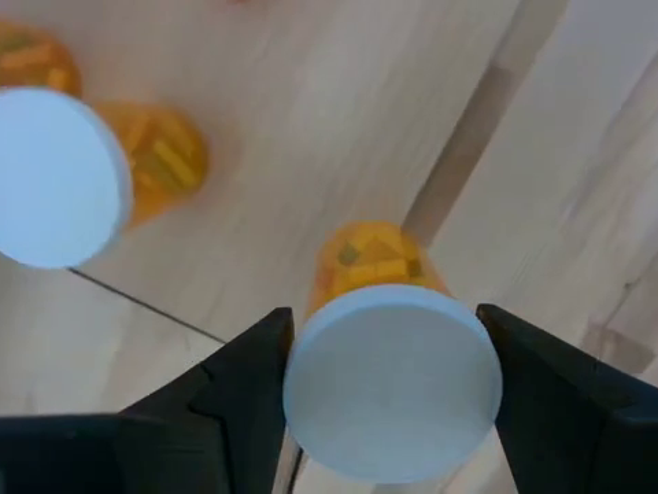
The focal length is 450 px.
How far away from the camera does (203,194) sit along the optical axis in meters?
0.18

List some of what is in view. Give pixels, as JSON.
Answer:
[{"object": "round-capped orange bottle", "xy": [369, 264]}]

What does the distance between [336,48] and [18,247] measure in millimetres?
116

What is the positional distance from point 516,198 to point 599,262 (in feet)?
0.17

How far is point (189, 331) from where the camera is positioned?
250 millimetres

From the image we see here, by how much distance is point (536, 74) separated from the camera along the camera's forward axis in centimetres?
19.1

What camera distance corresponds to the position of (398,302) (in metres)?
0.08

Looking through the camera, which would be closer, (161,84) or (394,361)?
(394,361)

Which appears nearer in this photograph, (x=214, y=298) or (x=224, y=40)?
(x=224, y=40)

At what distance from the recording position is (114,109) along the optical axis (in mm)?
139

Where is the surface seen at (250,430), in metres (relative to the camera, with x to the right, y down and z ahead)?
(-0.013, 0.030, 0.074)

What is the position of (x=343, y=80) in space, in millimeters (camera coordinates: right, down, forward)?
(5, -60, 159)

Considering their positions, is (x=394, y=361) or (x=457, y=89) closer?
(x=394, y=361)

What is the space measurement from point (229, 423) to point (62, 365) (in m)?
0.25

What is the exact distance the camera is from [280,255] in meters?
0.18

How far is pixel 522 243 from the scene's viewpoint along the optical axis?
21.4cm

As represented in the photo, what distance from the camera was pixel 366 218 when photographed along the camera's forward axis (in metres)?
0.17

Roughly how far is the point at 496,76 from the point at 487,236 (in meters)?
0.07
